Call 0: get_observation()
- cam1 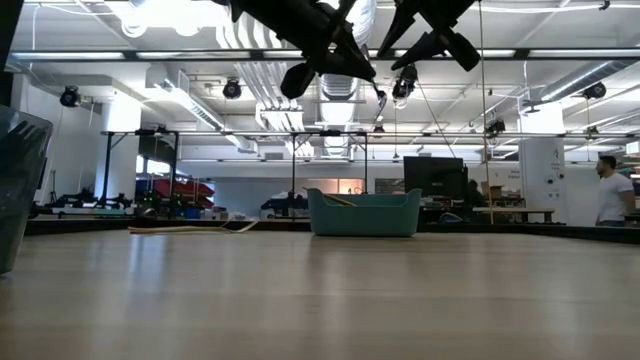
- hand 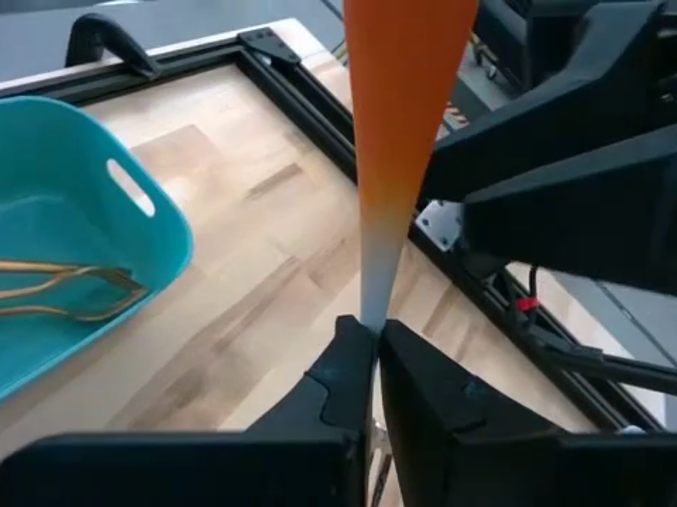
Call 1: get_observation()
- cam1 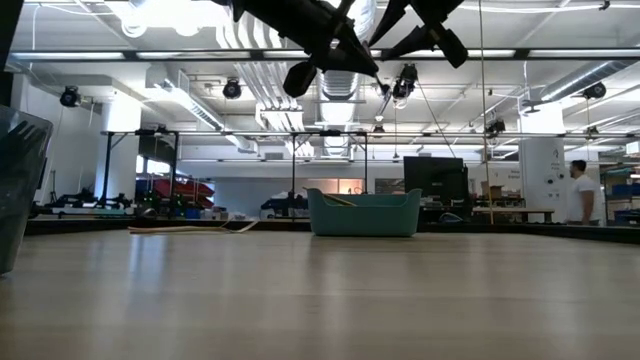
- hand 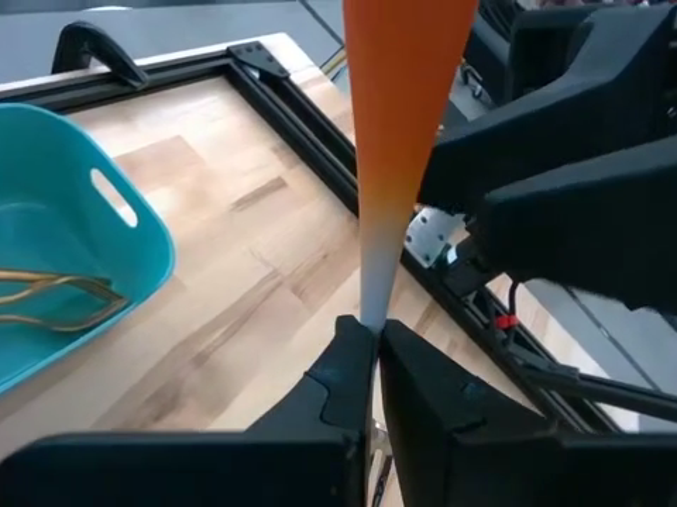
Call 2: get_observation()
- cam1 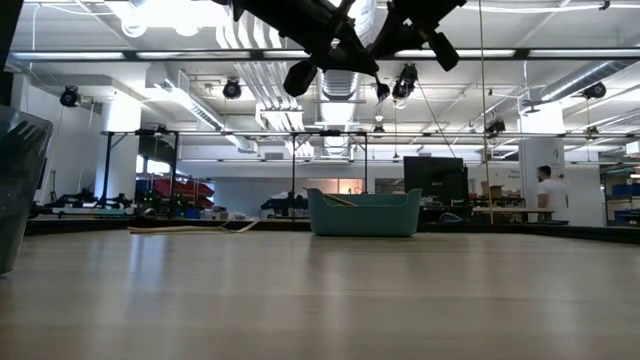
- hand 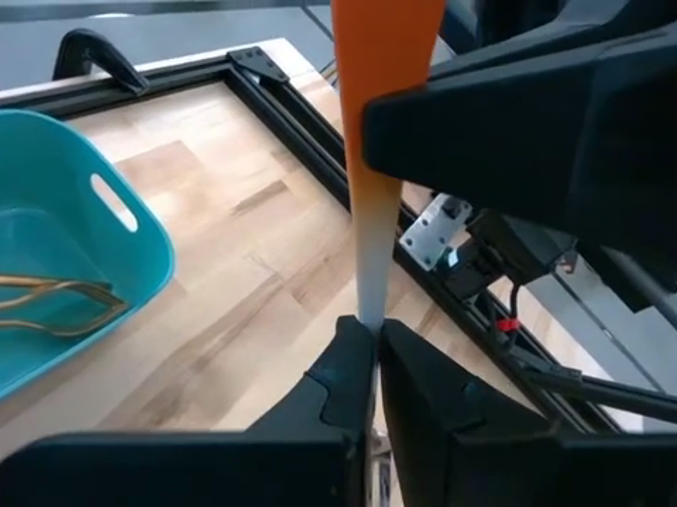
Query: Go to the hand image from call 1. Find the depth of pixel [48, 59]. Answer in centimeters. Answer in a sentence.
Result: Looking through the camera, pixel [48, 59] is about 159.6cm away.
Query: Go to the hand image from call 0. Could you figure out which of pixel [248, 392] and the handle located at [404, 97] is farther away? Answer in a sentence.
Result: Ranking pixel [248, 392] and the handle located at [404, 97] by depth, the farther comes out as pixel [248, 392].
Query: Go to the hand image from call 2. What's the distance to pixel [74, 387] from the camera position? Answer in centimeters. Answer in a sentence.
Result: The distance between the camera and pixel [74, 387] comes out to 28.3cm.
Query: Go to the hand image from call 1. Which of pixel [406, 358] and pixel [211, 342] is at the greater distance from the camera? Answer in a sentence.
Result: Of pixel [406, 358] and pixel [211, 342], the one sitting further away is pixel [211, 342].
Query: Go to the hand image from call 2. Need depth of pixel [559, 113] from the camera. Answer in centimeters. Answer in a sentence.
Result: Pixel [559, 113] has a depth from the camera of 6.5cm.
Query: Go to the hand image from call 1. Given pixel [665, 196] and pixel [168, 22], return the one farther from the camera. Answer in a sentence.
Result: As for pixel [665, 196] and pixel [168, 22], the farther away is pixel [168, 22].
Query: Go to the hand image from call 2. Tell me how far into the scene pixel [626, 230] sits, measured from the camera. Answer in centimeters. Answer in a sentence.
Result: The z-distance from the camera to pixel [626, 230] is 6.9cm.
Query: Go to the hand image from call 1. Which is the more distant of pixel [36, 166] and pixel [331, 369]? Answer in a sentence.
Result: Ranking pixel [36, 166] and pixel [331, 369] by depth, the farther comes out as pixel [36, 166].
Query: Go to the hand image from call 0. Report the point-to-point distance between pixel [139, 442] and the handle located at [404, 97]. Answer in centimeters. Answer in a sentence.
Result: Measured in 3D, the distance from pixel [139, 442] to the handle located at [404, 97] is 5.6cm.
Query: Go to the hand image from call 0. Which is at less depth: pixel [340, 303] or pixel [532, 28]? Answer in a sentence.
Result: Looking at pixel [340, 303] and pixel [532, 28], the camera sits closer to pixel [532, 28].
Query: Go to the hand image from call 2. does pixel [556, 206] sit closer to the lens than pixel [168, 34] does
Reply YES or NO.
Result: YES
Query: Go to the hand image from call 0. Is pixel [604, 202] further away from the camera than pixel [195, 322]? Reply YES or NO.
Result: NO
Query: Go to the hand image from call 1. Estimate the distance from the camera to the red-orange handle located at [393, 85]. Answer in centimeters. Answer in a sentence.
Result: The red-orange handle located at [393, 85] has a depth from the camera of 6.9cm.
